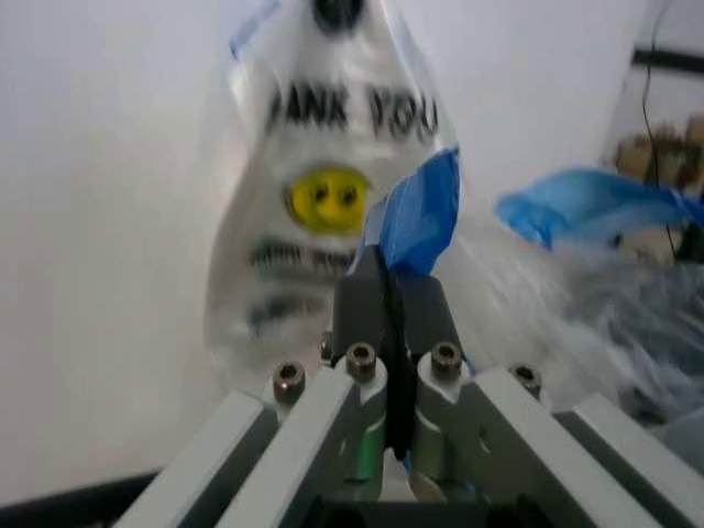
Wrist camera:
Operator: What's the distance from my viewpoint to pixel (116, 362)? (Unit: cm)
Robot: 43.3 cm
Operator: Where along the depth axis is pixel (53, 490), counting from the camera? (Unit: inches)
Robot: 18.0 in
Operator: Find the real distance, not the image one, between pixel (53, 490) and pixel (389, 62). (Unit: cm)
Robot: 58.1 cm
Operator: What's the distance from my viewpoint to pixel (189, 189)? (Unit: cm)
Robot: 40.0 cm
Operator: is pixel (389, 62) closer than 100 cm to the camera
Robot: Yes
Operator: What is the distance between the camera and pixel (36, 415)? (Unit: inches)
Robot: 16.5 in
